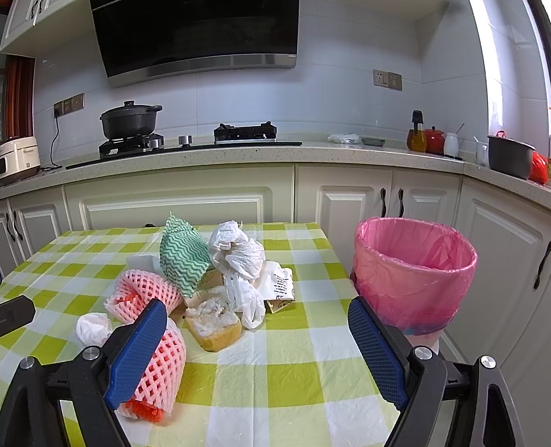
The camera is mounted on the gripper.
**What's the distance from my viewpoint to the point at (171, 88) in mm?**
The camera is separated from the point at (171, 88) by 1046 mm.

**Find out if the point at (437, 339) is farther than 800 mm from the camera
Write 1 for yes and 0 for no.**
0

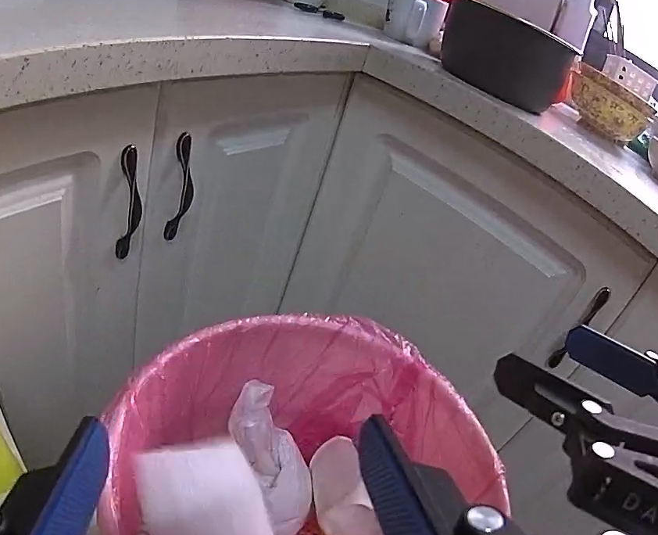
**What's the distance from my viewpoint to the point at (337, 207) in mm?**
The camera is separated from the point at (337, 207) by 713 mm.

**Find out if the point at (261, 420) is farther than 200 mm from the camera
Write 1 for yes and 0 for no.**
1

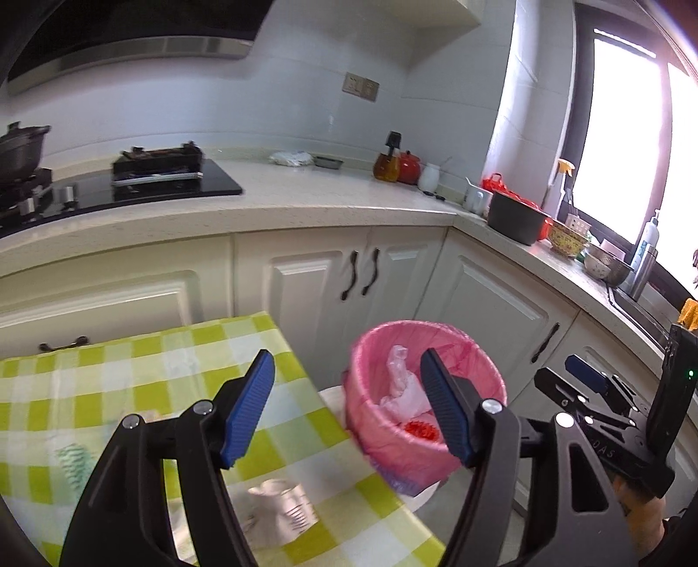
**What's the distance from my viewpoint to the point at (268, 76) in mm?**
The camera is separated from the point at (268, 76) by 697 mm.

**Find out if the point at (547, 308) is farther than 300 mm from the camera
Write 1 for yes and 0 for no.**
1

